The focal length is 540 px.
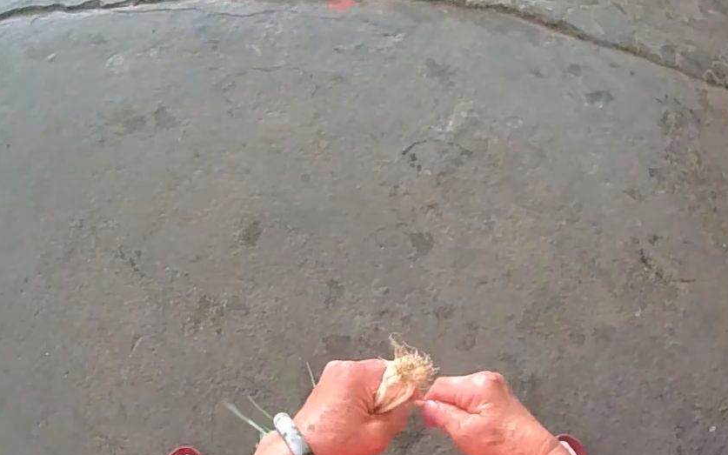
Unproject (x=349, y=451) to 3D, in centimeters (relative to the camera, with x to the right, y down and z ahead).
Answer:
(-1.6, 16.6, 38.2)

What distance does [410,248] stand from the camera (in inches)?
36.96

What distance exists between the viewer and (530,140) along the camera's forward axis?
1.041m

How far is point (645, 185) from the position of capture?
3.424ft

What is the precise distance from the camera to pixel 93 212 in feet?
2.944

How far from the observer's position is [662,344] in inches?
35.91

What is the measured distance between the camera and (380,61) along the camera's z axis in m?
1.071

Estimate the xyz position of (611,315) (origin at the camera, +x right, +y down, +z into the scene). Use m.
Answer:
(0.467, 0.163, 0.932)

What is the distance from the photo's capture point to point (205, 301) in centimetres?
87.1

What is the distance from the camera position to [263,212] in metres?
0.938

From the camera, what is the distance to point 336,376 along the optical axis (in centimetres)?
41.1

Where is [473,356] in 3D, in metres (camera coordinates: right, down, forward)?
(0.182, 0.219, 0.879)
